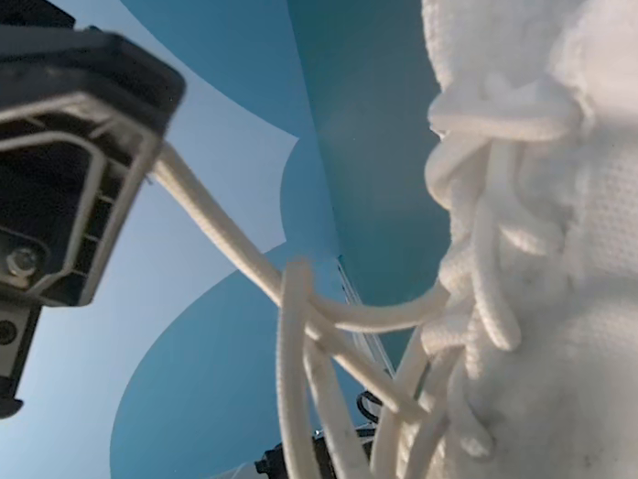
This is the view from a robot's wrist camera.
shallower of pixel [94, 259] and pixel [74, 439] = pixel [94, 259]
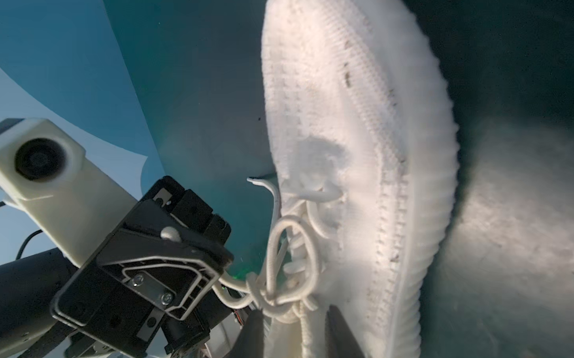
shallower of pixel [496, 4] and pixel [15, 349] = pixel [496, 4]
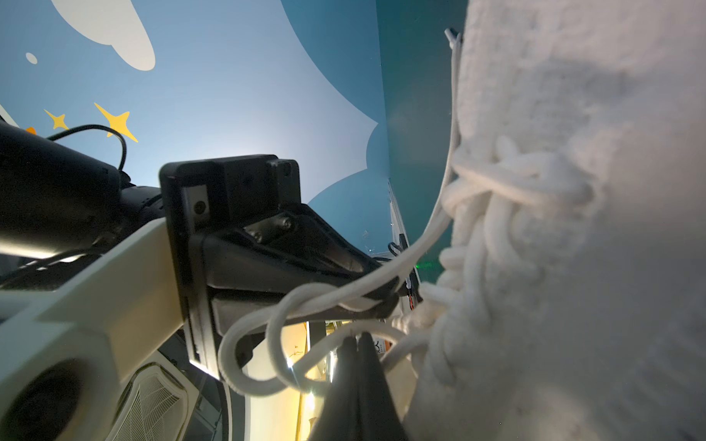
shallower of pixel [254, 300] and pixel [478, 115] = pixel [478, 115]
